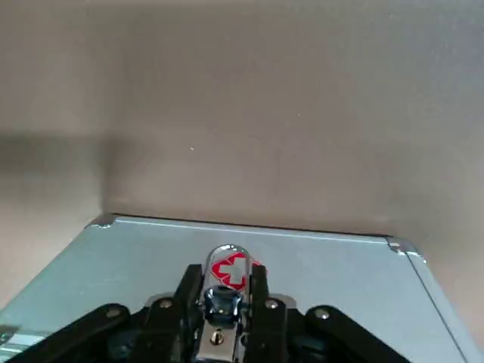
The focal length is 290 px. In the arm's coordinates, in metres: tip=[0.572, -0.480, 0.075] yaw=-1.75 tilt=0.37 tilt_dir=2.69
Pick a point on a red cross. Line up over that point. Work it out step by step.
Red cross: at (231, 269)
Spot straight below the gripper: (228, 277)
Gap right in the image: about 0.000 m
Gap up in the image: about -0.001 m
Image right, in the arm's axes = (cos(yaw), sin(yaw)) = (cos(-1.75), sin(-1.75)) = (-0.178, -0.984)
Image up, in the arm's axes = (-sin(yaw), cos(yaw)) = (0.984, -0.178)
Move = gap right * image right + gap up * image up = 0.000 * (-0.178, -0.984) + (-0.001) * (0.984, -0.178) = (-0.001, 0.000) m
Target = tip + move = (0.572, -0.480) + (-0.001, 0.000) = (0.571, -0.480) m
Distance to move = sqrt((-0.001)^2 + 0.000^2) = 0.001 m
Lined up before the move (within 0.02 m)? 0.001 < 0.02, so yes
